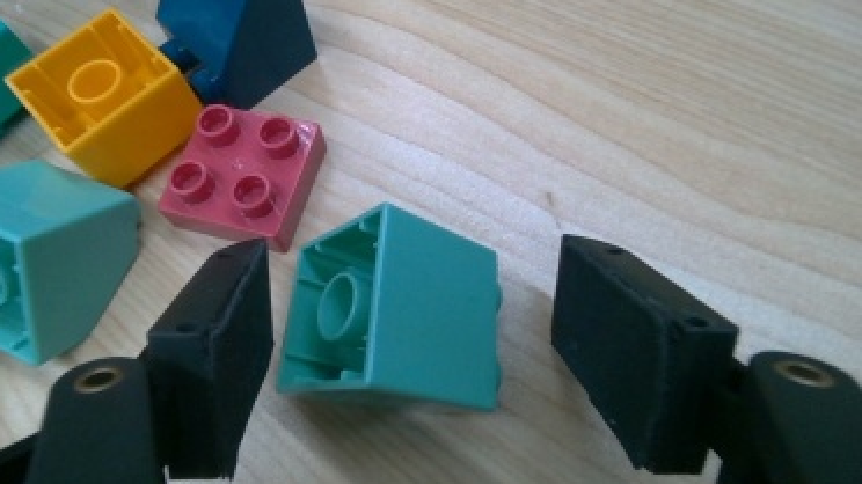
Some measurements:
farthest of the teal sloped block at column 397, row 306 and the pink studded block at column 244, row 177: pink studded block
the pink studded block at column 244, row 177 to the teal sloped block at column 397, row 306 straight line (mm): 52
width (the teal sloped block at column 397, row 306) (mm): 37
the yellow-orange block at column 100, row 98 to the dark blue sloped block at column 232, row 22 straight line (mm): 35
